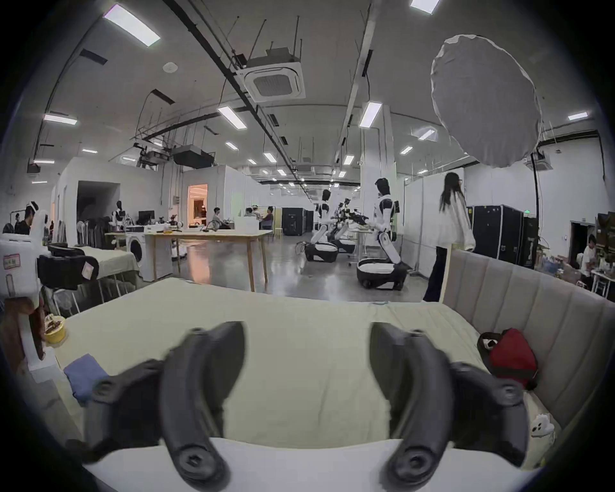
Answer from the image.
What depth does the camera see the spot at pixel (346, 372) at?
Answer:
48 cm
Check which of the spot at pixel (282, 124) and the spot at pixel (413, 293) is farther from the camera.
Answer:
the spot at pixel (282, 124)
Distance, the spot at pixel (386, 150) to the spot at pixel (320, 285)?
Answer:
514 cm
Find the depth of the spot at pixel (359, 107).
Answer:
499 cm
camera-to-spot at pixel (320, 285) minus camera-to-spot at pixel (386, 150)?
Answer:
-257 cm
